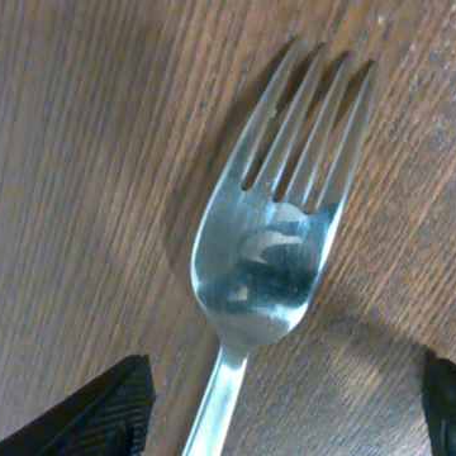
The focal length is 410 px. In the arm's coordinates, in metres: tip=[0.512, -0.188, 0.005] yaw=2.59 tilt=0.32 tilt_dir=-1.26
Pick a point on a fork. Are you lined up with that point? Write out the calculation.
Fork: pixel (264, 241)
Spot straight below the gripper: (292, 355)
Error right in the image: about -0.007 m
Error up in the image: about 0.030 m
Image right, in the arm's axes = (cos(yaw), sin(yaw)) = (cos(2.59), sin(2.59)) = (-0.852, 0.524)
Image up, in the arm's axes = (-sin(yaw), cos(yaw)) = (-0.524, -0.852)
Move = error right * image right + error up * image up = -0.007 * (-0.852, 0.524) + 0.030 * (-0.524, -0.852) = (-0.010, -0.029) m
Target = tip + move = (0.512, -0.188) + (-0.010, -0.029) = (0.502, -0.217) m
Distance to move = sqrt((-0.010)^2 + (-0.029)^2) = 0.031 m
Lined up (within 0.02 m)? 0.031 >= 0.02, so no
